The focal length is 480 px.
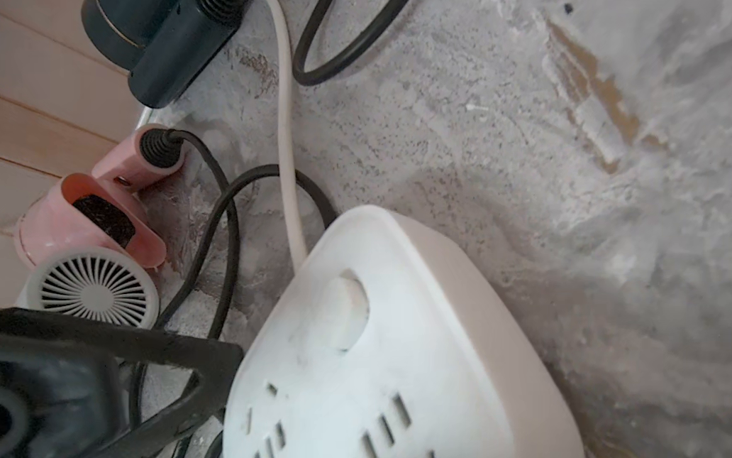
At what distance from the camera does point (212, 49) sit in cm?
36.7

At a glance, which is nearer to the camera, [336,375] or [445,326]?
[445,326]

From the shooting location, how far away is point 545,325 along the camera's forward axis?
0.108 meters

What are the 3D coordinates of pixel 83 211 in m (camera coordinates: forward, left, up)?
(0.346, 0.175, 0.006)

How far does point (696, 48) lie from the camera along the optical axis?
0.098 metres

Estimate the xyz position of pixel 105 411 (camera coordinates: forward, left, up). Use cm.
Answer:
(9.2, 4.6, -3.1)

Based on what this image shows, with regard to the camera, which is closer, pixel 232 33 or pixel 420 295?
pixel 420 295

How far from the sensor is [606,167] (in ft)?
0.352

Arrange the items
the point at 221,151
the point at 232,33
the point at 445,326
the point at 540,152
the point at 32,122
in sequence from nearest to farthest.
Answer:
the point at 445,326 → the point at 540,152 → the point at 221,151 → the point at 232,33 → the point at 32,122

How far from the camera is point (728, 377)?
75 millimetres

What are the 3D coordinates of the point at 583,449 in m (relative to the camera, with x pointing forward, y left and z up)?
(0.088, -0.045, -0.043)

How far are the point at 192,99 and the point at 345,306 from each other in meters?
0.313

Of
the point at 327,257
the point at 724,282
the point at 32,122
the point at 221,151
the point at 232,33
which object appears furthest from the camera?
the point at 32,122

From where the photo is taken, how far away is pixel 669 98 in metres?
0.100

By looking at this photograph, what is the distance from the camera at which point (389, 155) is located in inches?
7.02

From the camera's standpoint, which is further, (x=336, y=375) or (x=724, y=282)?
(x=336, y=375)

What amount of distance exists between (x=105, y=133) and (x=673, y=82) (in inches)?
23.79

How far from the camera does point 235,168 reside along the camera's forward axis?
0.295 meters

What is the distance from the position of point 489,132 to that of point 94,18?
1.258 ft

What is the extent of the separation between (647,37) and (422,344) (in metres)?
0.086

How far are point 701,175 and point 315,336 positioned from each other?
4.08 inches

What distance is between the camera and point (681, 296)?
0.085 m

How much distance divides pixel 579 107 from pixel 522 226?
1.24 inches
